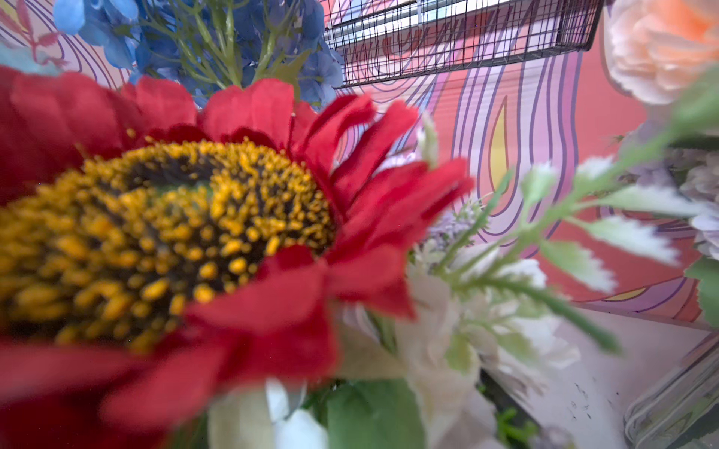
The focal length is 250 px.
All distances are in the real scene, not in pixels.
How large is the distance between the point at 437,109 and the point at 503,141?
12.2 centimetres

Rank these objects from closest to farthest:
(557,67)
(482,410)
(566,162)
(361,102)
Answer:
(482,410), (361,102), (557,67), (566,162)

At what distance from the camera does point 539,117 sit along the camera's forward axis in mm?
390

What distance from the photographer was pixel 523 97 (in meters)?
0.389

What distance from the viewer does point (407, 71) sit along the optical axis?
448 mm

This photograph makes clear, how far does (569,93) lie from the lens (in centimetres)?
36.4

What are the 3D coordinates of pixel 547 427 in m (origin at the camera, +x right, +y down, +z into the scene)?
(0.237, 0.222, 0.293)

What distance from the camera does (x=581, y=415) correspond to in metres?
0.298

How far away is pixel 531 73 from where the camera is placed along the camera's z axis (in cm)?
37.4

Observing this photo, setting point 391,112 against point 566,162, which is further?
point 566,162

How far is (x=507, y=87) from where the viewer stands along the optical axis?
0.394 meters

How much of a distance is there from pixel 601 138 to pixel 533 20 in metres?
0.186

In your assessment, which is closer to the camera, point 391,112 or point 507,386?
point 507,386

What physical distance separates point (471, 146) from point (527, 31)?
15.9 cm

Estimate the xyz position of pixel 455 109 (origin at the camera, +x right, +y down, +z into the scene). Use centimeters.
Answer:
(19.4, -18.8, 43.7)

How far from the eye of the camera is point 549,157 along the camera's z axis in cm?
40.2

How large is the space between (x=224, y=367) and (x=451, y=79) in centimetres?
49.7
